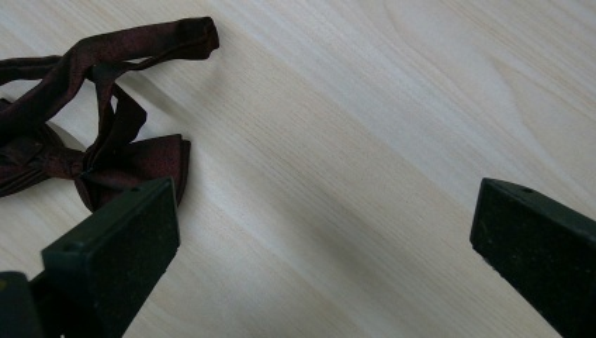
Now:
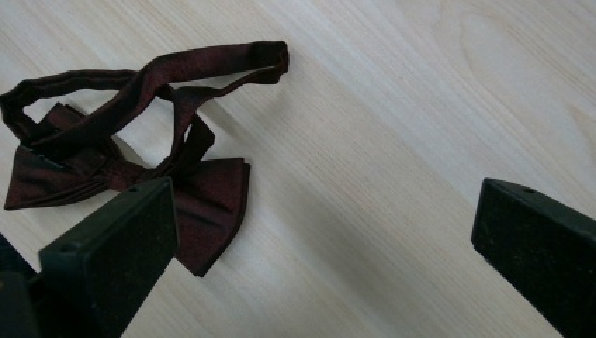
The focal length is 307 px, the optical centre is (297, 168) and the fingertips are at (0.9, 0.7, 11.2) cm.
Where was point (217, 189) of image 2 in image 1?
[157, 167]
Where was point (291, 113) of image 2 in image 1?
[226, 87]
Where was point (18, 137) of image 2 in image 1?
out of view
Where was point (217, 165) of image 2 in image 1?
[156, 144]
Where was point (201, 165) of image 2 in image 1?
[140, 145]
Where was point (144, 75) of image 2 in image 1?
[70, 58]
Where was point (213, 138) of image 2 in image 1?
[145, 115]
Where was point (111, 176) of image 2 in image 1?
[48, 162]
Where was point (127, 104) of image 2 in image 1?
[56, 89]
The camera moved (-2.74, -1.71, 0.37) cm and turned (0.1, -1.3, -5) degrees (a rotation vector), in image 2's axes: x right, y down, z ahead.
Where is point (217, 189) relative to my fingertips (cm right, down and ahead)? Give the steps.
In image 1: (157, 167)
Lens distortion: small
Corrected for the turn = (157, 167) rotated by (-0.1, 1.3, 5) degrees = (166, 156)
Disparity in x = 166 - 217 = -51 px
Pixels from centre = 166 - 297 = -131 px
Depth = (focal length * move right - pixels from centre * move ahead) / disparity = (307 * (-2.74) - (-131) * 0.37) / (-51) = (-841.18 - (-48.47)) / (-51) = -792.71 / (-51) = 15.5 cm
Right of the camera = (x - centre x) * depth / focal length = (217 - 297) * 15.5 / 307 = -4.0 cm
Down from the camera = (y - centre y) * depth / focal length = (189 - 168) * 15.5 / 307 = 1.1 cm
From the fingertips = (right, down, depth) - fingertips = (-4.0, 1.1, 15.5) - (0.9, 0.7, 11.2) = (-4.9, 0.4, 4.3) cm
Between the fingers? no
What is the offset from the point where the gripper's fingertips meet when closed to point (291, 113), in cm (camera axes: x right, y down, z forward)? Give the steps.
In image 1: (226, 87)
Lens distortion: small
Corrected for the turn = (226, 87) rotated by (-0.1, 1.3, 5) degrees = (241, 82)
Disparity in x = 241 - 291 = -50 px
Pixels from centre = 241 - 297 = -56 px
Depth = (focal length * move right - pixels from centre * move ahead) / disparity = (307 * (-2.74) - (-56) * 0.37) / (-50) = (-841.18 - (-20.72)) / (-50) = -820.46 / (-50) = 16.4 cm
Right of the camera = (x - centre x) * depth / focal length = (291 - 297) * 16.4 / 307 = -0.3 cm
Down from the camera = (y - centre y) * depth / focal length = (113 - 168) * 16.4 / 307 = -2.9 cm
From the fingertips = (right, down, depth) - fingertips = (-0.3, -2.9, 16.4) - (0.9, 0.7, 11.2) = (-1.2, -3.6, 5.2) cm
Between the fingers? no
